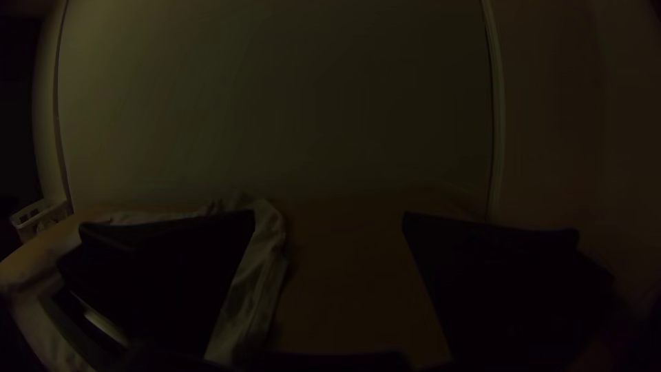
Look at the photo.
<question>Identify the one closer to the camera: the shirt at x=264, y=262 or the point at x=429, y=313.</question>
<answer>Pretty sure it's the point at x=429, y=313.</answer>
